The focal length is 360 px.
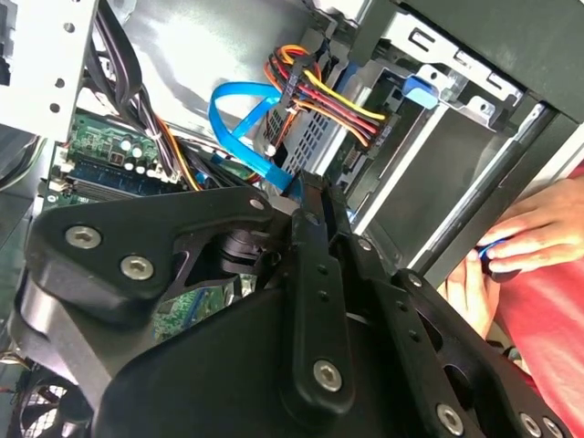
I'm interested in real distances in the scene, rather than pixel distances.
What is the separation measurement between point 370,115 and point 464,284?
0.377m

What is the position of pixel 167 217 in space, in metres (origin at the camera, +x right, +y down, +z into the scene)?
(-0.030, 0.000, 0.089)

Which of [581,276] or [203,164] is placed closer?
[203,164]

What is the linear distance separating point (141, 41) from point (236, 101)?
3.34 inches

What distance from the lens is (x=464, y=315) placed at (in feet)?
1.617

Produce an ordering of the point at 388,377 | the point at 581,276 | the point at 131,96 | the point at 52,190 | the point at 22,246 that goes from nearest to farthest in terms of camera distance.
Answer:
1. the point at 388,377
2. the point at 131,96
3. the point at 52,190
4. the point at 22,246
5. the point at 581,276

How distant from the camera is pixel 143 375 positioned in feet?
0.190

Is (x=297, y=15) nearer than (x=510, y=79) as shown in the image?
No

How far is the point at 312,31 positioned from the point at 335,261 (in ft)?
0.786

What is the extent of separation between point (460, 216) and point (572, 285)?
506 millimetres

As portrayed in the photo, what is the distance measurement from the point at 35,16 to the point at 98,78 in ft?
0.253

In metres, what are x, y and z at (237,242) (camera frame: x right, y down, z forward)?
(-0.016, 0.008, 0.111)

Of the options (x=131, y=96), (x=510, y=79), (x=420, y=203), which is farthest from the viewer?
(x=420, y=203)

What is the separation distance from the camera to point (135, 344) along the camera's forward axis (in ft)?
0.224

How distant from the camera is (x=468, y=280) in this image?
461 millimetres

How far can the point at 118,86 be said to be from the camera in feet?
0.609

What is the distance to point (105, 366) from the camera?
0.062 metres

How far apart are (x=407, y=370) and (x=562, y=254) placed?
43.4cm

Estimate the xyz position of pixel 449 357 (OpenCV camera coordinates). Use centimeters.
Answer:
(4.5, 4.0, 10.2)

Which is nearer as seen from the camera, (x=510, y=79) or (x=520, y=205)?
(x=510, y=79)

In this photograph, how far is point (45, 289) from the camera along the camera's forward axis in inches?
2.66

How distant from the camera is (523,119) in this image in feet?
0.586

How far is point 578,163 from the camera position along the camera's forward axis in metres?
0.447
